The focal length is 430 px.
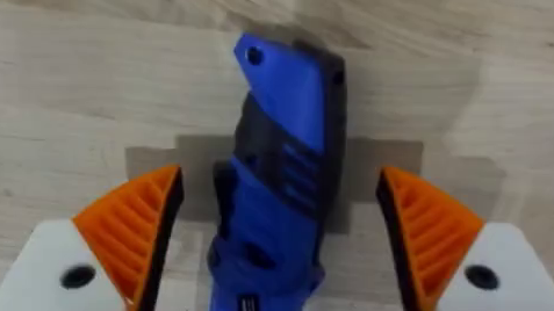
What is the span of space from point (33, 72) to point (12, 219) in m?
0.09

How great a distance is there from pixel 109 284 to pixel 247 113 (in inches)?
3.59

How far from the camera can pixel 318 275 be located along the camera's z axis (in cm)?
21.6

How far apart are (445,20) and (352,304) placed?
160mm

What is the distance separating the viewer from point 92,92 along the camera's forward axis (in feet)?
0.67

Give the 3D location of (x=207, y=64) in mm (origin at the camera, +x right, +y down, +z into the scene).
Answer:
(-33, -43, 198)

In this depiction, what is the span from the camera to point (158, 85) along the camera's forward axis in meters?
0.20

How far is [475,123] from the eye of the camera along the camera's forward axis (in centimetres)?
20.8

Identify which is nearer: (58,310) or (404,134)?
(58,310)

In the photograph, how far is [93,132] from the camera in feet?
0.69

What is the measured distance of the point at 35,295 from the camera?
4.27 inches

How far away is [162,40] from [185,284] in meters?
0.14

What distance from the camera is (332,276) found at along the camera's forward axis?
0.24 meters

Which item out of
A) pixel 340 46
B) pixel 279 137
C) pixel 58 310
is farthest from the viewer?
pixel 340 46

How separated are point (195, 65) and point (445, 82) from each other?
0.384 ft

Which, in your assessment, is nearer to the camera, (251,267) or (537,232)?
(251,267)

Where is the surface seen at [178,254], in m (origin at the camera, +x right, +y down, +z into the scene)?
(-0.055, 0.056, 0.235)

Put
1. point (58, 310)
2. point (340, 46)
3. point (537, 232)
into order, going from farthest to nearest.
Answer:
point (537, 232), point (340, 46), point (58, 310)

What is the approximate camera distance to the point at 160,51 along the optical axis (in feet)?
0.65

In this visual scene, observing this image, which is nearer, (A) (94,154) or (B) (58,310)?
(B) (58,310)

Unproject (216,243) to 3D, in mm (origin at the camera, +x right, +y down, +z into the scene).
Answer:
(-28, 41, 198)

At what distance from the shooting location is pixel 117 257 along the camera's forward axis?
0.13m

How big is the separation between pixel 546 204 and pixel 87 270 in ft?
0.72
